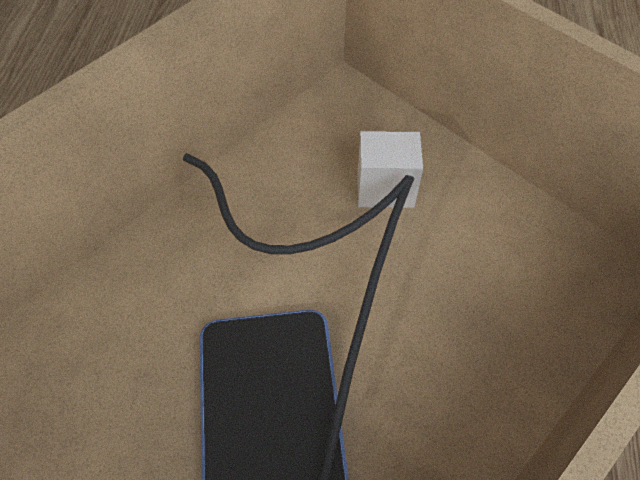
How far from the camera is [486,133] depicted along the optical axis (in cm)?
42.3

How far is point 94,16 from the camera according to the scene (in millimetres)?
521

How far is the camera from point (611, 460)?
21.5cm

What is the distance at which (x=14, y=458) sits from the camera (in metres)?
0.329

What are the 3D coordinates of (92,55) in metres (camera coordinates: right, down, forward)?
(-0.184, -0.149, 0.496)

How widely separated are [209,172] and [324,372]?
13.7 centimetres

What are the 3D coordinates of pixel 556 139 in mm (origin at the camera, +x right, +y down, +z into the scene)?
(147, -63, 382)

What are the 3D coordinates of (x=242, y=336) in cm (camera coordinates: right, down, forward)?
(-4.5, 5.6, 35.6)

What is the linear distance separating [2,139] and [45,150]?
0.026m

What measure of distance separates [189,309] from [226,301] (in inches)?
0.90

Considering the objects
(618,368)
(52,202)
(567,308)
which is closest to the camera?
(618,368)

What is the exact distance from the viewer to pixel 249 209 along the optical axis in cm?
41.3

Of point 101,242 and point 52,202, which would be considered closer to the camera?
point 52,202

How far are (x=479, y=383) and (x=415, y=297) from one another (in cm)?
6.3

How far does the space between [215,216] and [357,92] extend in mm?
150

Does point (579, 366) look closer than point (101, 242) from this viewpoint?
Yes

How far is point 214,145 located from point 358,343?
18.1 centimetres

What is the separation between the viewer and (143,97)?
0.347 m

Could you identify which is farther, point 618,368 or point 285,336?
point 285,336

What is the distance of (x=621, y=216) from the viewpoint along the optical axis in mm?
384

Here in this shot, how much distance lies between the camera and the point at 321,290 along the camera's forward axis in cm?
38.1

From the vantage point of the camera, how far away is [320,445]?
32.4 cm

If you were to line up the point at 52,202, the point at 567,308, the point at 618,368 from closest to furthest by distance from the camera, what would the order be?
the point at 618,368, the point at 52,202, the point at 567,308
